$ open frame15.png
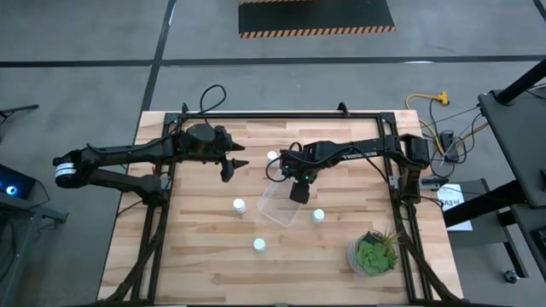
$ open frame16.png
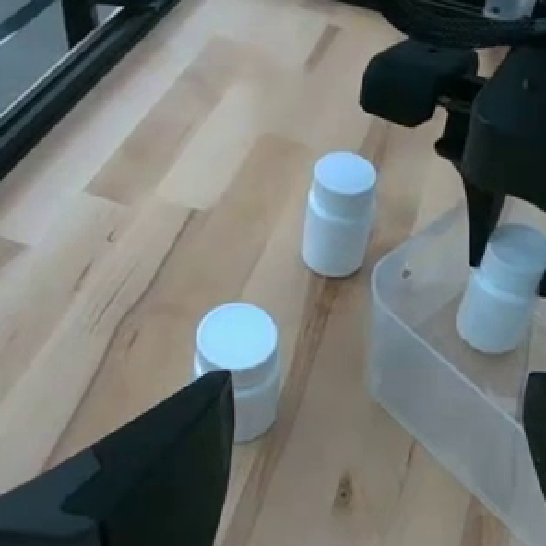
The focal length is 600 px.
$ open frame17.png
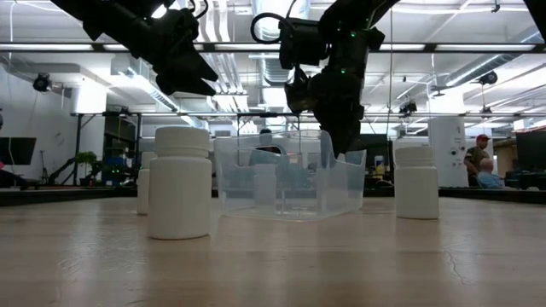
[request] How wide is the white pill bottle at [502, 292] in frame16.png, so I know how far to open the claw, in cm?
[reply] The white pill bottle at [502, 292] in frame16.png is roughly 4.0 centimetres across.
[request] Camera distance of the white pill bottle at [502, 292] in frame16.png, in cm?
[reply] From the lens, the white pill bottle at [502, 292] in frame16.png is about 34.0 centimetres away.
